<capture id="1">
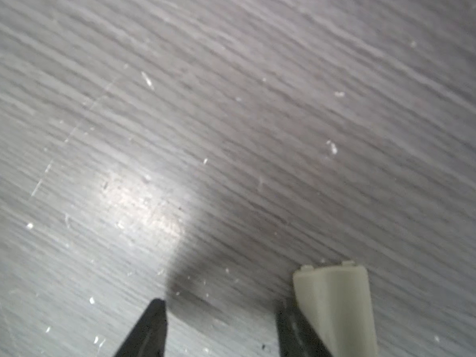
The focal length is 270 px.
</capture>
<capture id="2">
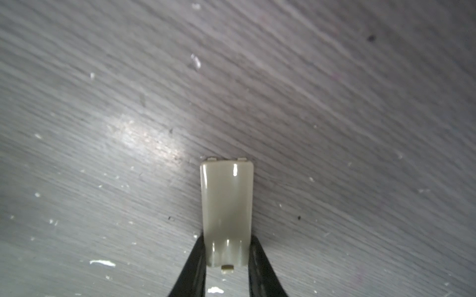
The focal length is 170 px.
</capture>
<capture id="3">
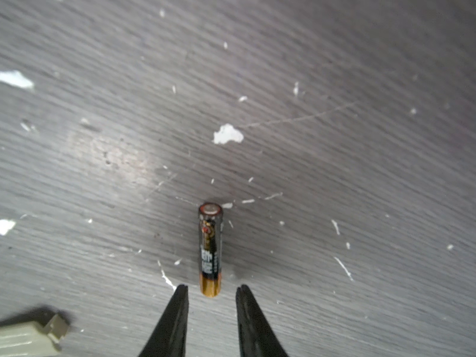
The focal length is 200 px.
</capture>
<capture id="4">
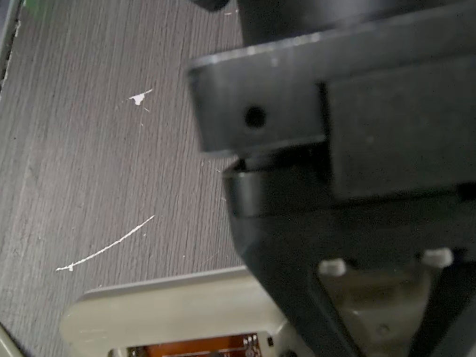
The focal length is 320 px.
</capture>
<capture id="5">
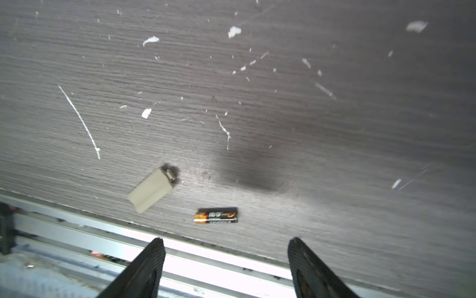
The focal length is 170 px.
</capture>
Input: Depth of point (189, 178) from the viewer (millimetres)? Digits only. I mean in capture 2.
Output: 80
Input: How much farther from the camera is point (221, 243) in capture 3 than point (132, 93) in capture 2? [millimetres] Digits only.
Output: 22
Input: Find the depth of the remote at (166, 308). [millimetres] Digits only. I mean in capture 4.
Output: 104
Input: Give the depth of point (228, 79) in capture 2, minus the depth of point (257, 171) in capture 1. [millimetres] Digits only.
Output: -26
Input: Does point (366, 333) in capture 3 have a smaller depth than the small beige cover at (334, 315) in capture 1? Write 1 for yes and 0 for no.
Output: 0
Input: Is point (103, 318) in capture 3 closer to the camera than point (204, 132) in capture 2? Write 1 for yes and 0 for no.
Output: 0
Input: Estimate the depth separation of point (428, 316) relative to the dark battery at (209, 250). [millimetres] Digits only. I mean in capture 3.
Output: 48
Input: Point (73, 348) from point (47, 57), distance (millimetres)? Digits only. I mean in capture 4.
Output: 243
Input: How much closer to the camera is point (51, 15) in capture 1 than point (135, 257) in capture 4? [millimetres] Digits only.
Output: 183
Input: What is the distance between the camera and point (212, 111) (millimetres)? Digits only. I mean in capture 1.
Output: 84
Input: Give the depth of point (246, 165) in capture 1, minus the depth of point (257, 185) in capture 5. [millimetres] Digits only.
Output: -72
